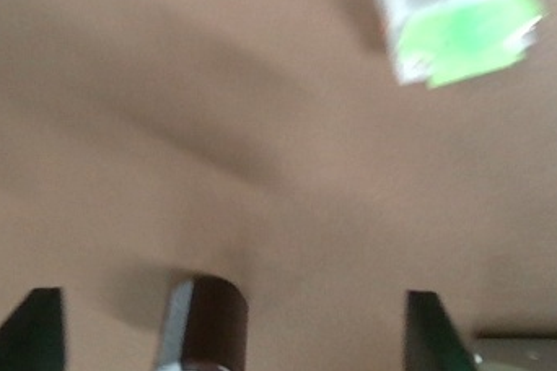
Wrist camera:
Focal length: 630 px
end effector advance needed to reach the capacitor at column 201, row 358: 0.025 m
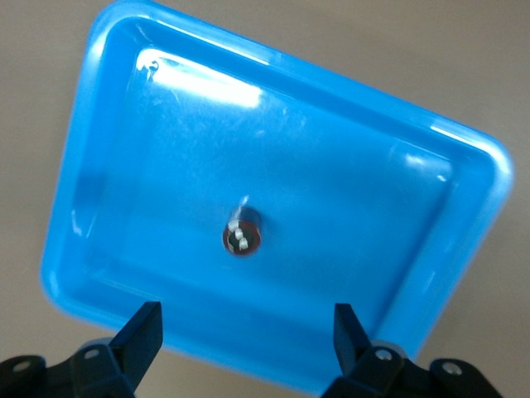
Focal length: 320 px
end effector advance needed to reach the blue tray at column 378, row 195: 0.120 m
